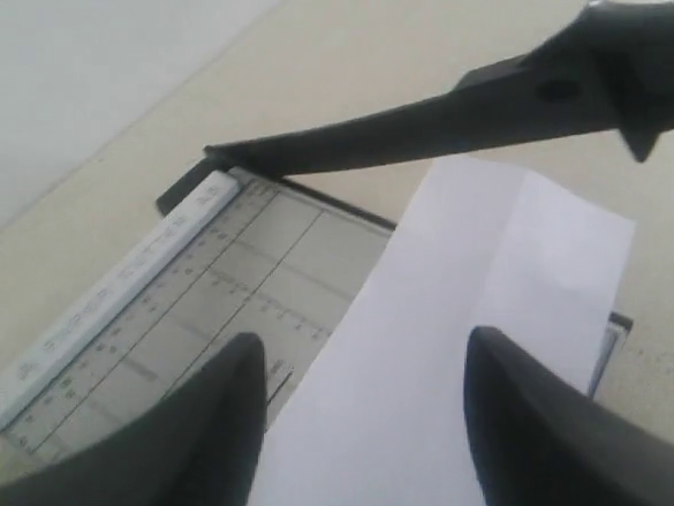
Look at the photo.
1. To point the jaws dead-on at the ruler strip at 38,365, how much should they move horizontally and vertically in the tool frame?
left by 14.7 cm, then down by 7.0 cm
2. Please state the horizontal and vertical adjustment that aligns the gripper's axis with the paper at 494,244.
right by 6.1 cm, then down by 2.5 cm
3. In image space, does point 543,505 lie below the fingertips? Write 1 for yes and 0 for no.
1
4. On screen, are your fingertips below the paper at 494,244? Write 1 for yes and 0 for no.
1
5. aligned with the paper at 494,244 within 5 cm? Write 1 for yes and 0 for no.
0
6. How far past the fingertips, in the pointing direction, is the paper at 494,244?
~15.4 cm
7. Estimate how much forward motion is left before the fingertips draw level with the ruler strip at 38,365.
~11.9 cm
